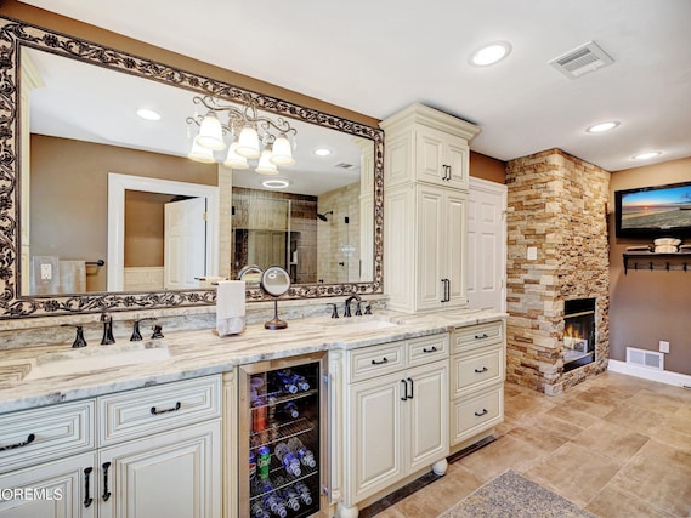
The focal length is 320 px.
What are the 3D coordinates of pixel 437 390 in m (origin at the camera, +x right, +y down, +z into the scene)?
(0.57, 0.82, 2.00)

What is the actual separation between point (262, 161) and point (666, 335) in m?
4.84

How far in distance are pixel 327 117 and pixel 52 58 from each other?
155 cm

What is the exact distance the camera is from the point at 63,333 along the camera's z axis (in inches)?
56.5

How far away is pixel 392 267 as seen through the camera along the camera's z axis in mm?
2569

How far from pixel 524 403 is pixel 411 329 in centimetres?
209

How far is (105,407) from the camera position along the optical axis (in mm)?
1037

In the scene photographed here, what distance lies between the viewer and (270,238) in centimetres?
207

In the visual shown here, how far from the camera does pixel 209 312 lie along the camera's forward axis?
5.90ft

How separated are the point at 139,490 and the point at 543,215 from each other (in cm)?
389

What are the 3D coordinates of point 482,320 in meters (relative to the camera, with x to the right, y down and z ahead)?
(0.94, 0.43, 2.24)

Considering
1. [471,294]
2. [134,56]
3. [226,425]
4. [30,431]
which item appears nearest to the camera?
[30,431]

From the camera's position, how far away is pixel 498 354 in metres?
2.42

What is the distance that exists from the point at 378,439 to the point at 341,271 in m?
1.14

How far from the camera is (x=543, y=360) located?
3.39m

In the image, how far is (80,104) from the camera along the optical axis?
153 centimetres

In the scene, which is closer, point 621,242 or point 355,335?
point 355,335

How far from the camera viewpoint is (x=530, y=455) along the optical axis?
7.56 feet

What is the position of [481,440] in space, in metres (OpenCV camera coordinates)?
(1.03, 1.39, 2.46)

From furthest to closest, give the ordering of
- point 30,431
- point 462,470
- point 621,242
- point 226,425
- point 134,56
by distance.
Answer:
point 621,242, point 462,470, point 134,56, point 226,425, point 30,431

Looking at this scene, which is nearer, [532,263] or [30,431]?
[30,431]

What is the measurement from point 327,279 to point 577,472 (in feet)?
6.79

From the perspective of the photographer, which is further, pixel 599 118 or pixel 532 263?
pixel 532 263
